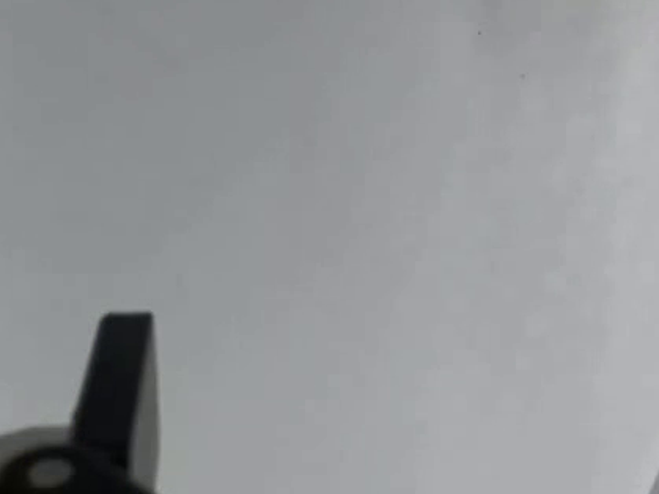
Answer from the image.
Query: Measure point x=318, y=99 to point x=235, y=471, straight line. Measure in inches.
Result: 5 inches.
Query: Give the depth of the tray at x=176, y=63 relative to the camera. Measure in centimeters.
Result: 29 centimeters.
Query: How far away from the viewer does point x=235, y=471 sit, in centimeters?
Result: 34 centimeters.
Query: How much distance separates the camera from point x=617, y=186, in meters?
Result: 0.30 meters.
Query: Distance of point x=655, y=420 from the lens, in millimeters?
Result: 327 millimeters.
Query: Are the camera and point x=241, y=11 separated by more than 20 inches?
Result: No.
